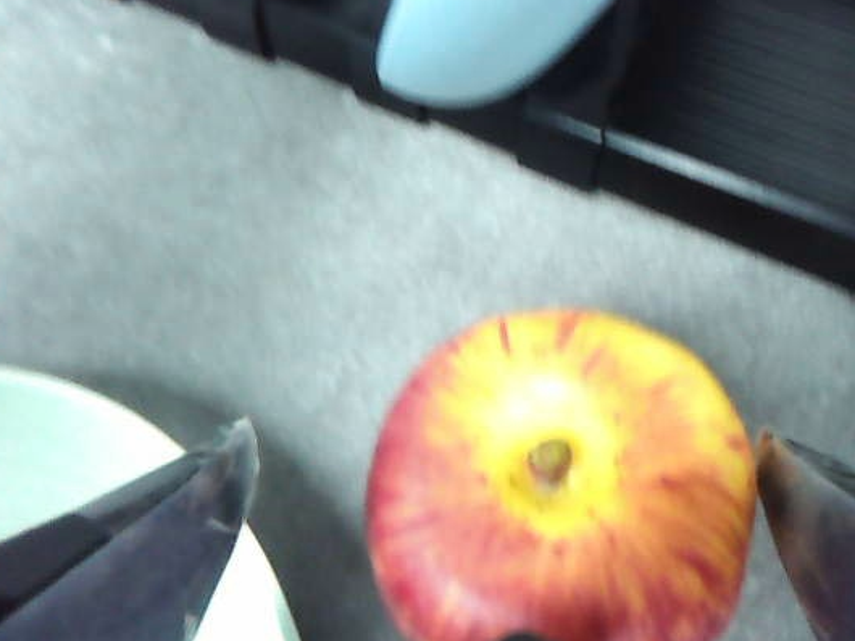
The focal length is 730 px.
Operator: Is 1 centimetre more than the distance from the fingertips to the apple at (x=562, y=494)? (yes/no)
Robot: no
